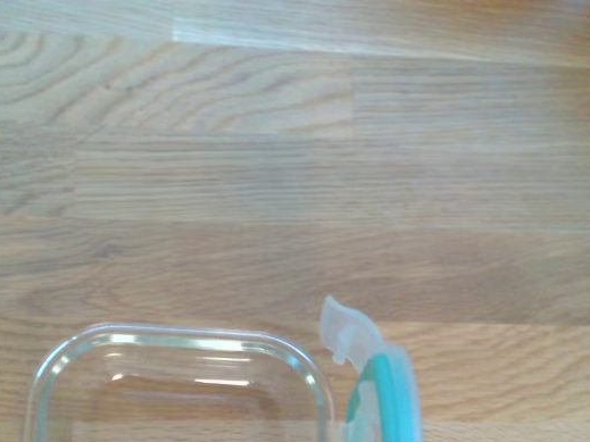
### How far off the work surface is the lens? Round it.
35 cm

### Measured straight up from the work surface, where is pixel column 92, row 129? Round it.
0 cm

